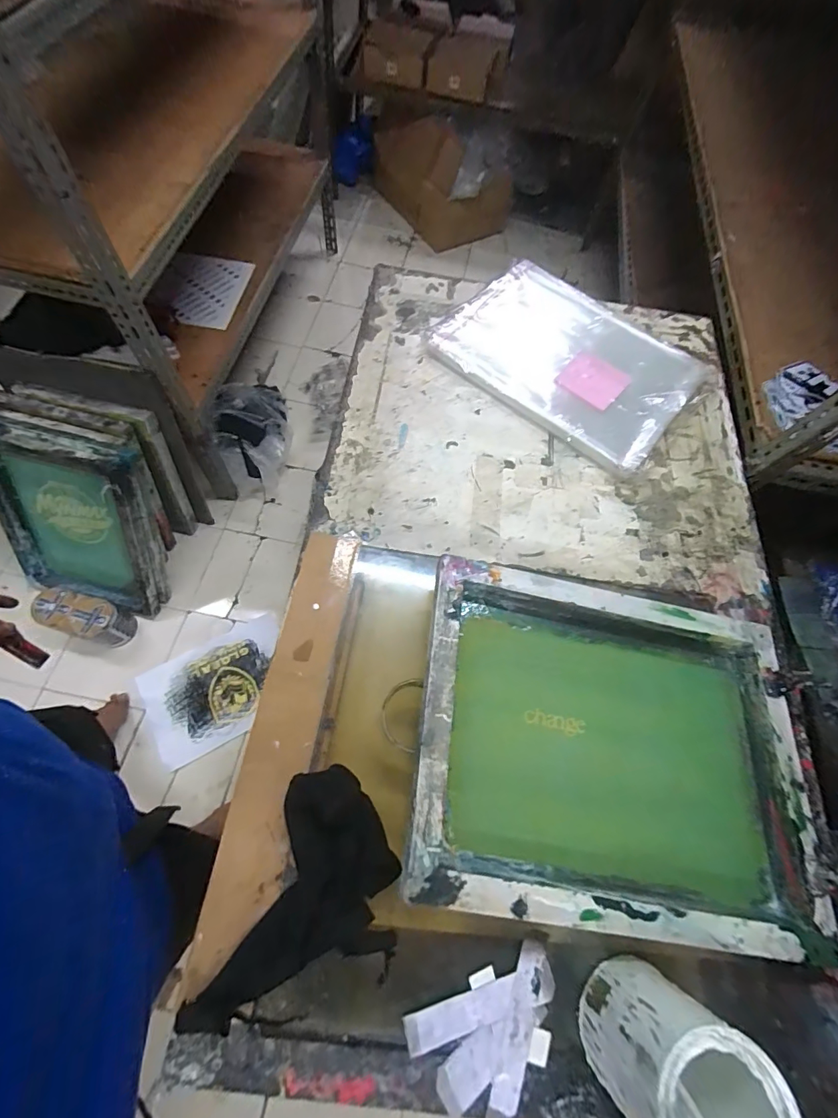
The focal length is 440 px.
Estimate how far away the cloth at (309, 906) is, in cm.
46.2
